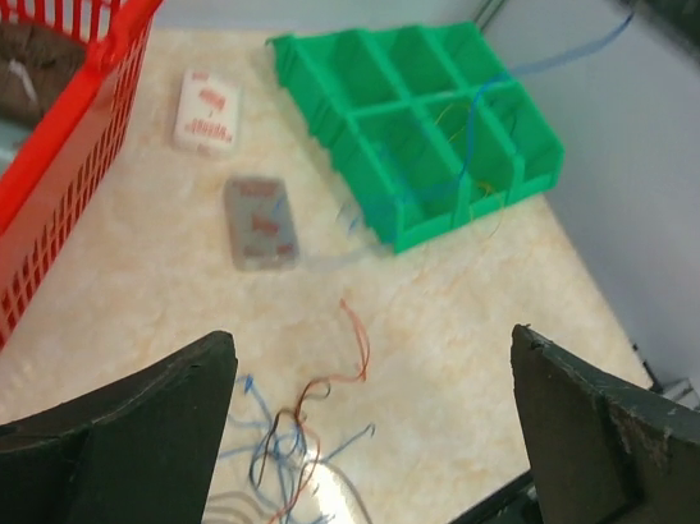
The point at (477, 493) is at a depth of 550 mm.
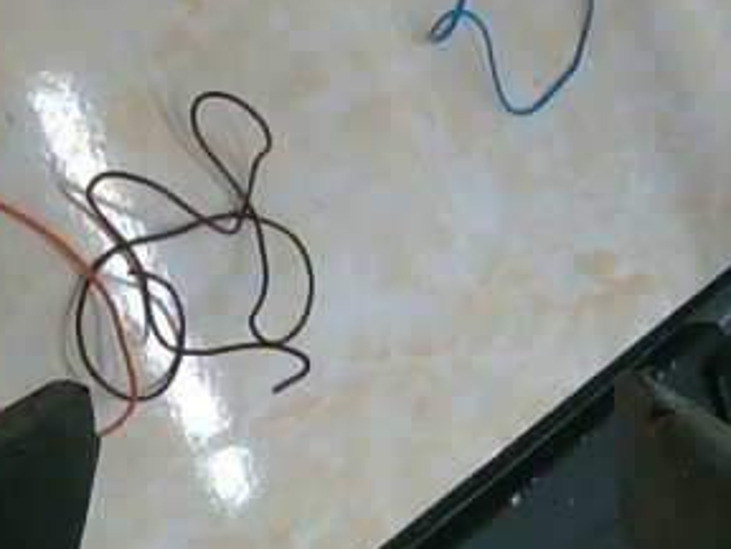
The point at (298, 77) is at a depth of 344 mm.
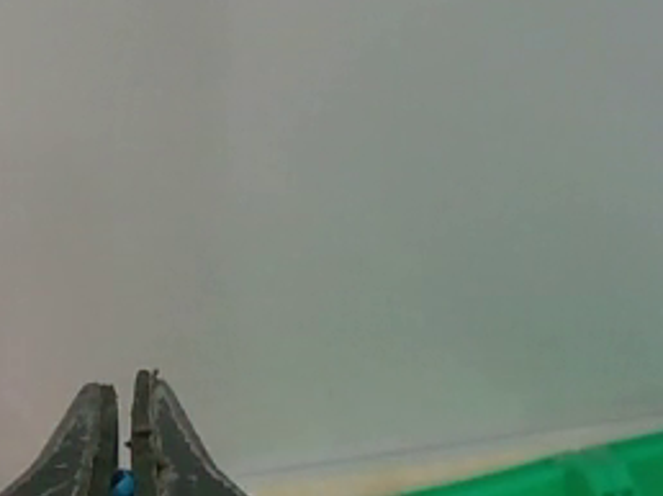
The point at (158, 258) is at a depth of 531 mm.
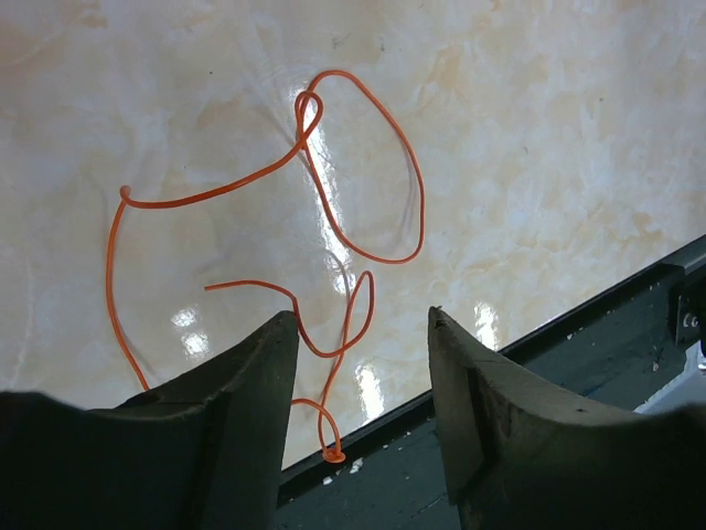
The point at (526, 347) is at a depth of 303 mm.
